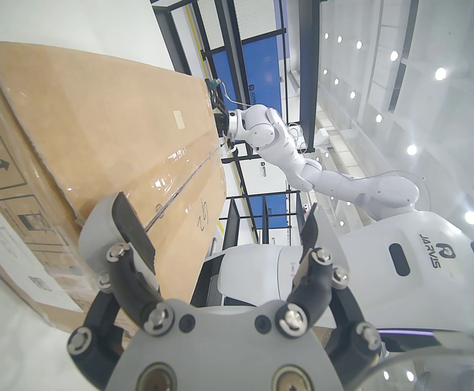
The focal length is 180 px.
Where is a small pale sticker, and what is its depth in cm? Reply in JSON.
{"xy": [179, 120], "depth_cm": 20.8}
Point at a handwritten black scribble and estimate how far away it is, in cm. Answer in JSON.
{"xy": [204, 217], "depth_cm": 26.8}
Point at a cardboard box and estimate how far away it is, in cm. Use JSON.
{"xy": [93, 122], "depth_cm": 10.2}
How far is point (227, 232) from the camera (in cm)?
163.5
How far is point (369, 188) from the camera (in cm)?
51.9
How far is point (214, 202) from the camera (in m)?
0.32
